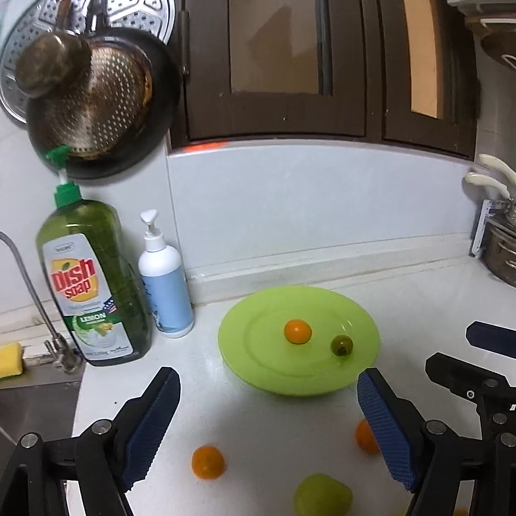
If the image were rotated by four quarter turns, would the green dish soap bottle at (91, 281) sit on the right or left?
left
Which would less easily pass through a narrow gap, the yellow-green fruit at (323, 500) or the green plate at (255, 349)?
the green plate
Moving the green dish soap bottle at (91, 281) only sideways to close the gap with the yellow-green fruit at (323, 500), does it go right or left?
right
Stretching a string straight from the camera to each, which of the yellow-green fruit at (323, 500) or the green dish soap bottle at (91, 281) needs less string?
the yellow-green fruit
